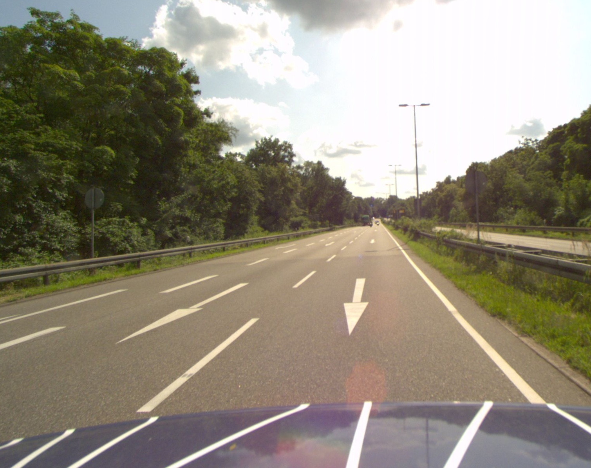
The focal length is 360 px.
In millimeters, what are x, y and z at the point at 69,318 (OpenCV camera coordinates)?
(-4442, 1717, 8504)

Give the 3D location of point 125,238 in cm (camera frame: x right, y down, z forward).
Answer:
(-766, 16, 1892)

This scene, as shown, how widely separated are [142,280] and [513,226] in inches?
1202

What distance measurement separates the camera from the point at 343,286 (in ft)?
31.5

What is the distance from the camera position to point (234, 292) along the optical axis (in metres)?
10.00

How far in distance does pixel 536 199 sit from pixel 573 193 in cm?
340

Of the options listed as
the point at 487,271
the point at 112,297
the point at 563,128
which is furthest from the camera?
the point at 563,128

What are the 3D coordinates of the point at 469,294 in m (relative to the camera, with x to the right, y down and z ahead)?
(3.64, 1.26, 6.89)

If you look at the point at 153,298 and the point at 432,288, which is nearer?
the point at 432,288

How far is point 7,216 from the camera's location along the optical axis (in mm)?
15233

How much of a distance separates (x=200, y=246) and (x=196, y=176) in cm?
820

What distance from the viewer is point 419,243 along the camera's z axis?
826 inches

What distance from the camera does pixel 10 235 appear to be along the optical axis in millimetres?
16366

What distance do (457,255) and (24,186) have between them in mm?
15956

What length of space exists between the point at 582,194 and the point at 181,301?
3314 centimetres

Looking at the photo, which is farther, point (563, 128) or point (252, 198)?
point (563, 128)

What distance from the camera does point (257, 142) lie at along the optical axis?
180ft

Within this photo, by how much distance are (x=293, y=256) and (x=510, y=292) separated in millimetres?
13689

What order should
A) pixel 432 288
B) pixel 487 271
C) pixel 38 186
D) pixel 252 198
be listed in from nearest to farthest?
pixel 432 288 → pixel 487 271 → pixel 38 186 → pixel 252 198

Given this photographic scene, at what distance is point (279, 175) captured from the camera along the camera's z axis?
46.0 meters

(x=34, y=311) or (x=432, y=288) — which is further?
(x=34, y=311)

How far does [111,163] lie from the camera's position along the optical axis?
20.5 metres

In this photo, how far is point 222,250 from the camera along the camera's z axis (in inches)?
960
